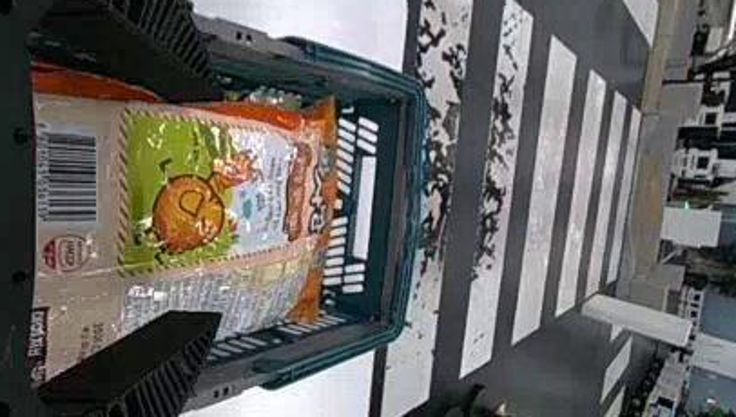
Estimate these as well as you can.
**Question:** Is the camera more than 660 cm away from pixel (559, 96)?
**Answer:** no

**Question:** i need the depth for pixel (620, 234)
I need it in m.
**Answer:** around 5.187 m

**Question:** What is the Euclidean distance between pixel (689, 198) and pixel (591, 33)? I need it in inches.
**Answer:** around 242.7 in

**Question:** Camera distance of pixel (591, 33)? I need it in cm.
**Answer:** around 328.4 cm

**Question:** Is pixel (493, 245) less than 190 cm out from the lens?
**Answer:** no

